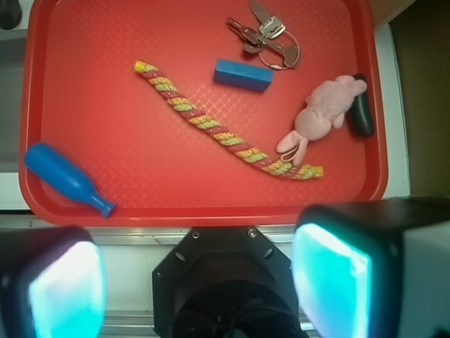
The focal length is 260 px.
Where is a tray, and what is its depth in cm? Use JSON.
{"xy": [199, 196], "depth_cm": 29.4}
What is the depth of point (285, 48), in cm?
31.2
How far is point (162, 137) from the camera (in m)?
0.30
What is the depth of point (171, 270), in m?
0.25
